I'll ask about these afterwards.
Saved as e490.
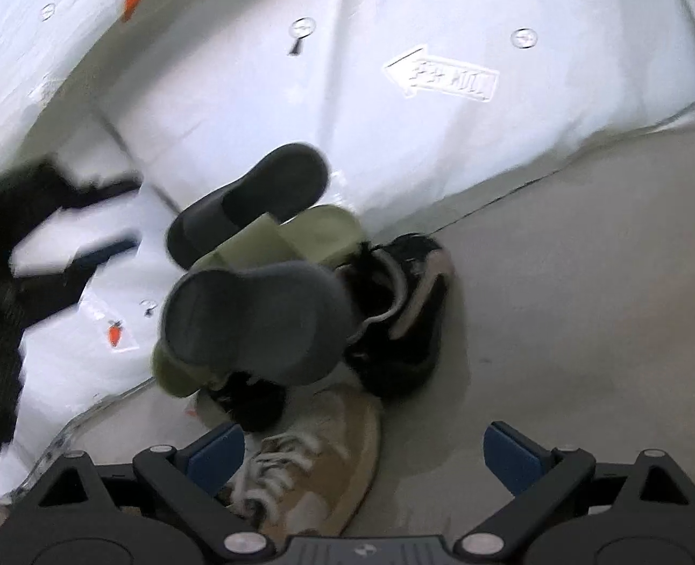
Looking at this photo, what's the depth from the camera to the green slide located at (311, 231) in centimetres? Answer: It's 52.8 centimetres away.
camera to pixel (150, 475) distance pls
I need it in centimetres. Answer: 7.1 centimetres, roughly.
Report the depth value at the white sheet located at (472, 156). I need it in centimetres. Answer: That's 51.0 centimetres.
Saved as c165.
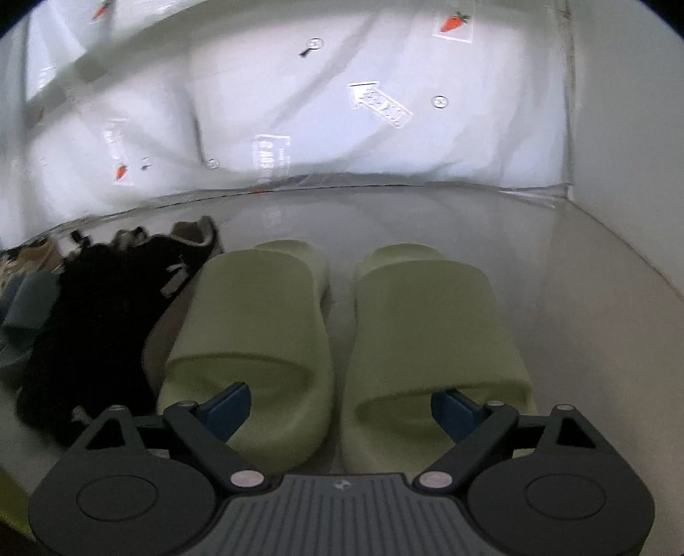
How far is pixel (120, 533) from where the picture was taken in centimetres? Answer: It's roughly 3.3 centimetres from the lens.
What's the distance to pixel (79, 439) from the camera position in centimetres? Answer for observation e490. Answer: I'd say 77.8 centimetres.
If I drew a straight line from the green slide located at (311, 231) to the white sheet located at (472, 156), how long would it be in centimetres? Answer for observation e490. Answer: About 24.0 centimetres.
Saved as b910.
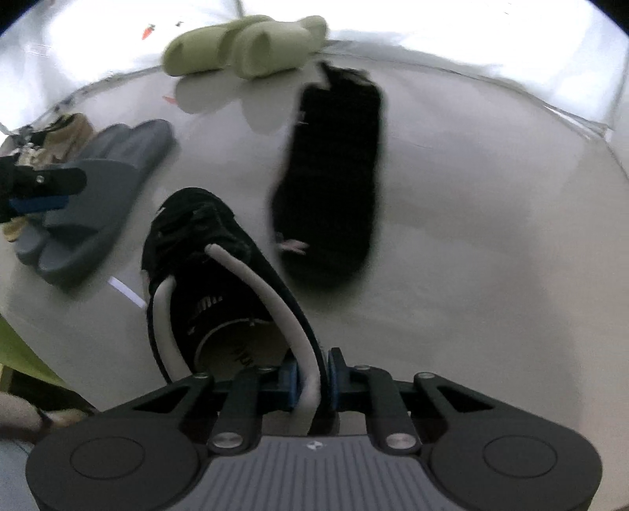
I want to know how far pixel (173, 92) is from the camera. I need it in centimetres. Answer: I'd say 43.6 centimetres.
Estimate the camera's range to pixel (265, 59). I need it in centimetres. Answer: Around 35.7 centimetres.
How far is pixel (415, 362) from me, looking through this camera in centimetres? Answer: Maybe 19.2 centimetres.
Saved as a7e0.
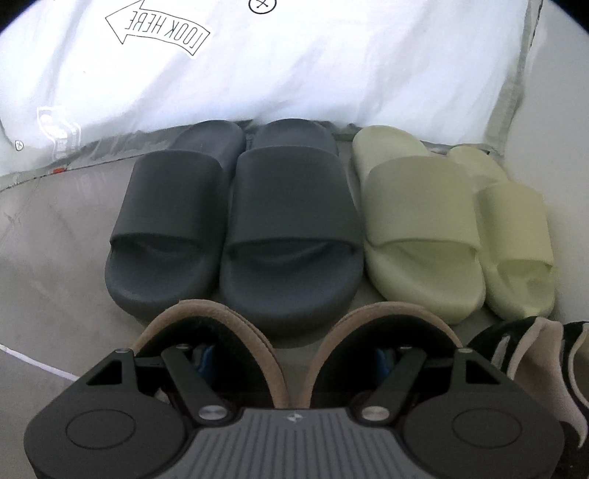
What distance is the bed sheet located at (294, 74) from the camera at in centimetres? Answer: 23.3 centimetres, roughly.
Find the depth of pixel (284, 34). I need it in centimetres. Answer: Looks like 19.4 centimetres.
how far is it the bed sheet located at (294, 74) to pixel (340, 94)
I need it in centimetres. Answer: It comes to 5.3 centimetres.
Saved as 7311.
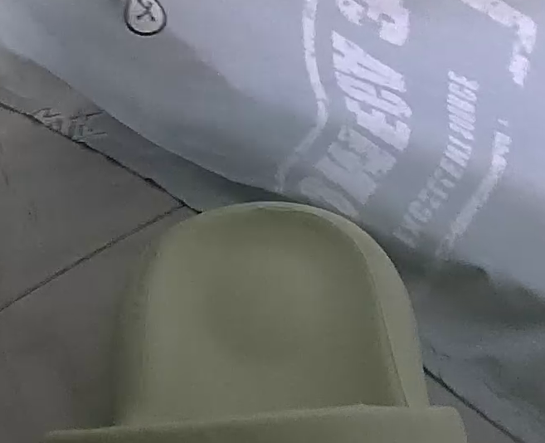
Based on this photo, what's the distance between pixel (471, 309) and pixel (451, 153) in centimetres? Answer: Around 6.3 centimetres, point to point.
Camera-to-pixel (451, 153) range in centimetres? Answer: About 20.2 centimetres.
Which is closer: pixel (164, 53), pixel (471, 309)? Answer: Pixel (471, 309) sits closer.
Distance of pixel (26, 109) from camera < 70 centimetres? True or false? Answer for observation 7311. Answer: true
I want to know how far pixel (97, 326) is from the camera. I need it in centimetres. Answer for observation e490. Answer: Somewhere near 66.7 centimetres.
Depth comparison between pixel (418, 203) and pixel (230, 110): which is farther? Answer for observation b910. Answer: Pixel (230, 110) is the more distant one.
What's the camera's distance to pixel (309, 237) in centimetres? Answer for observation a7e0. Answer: Approximately 20.2 centimetres.
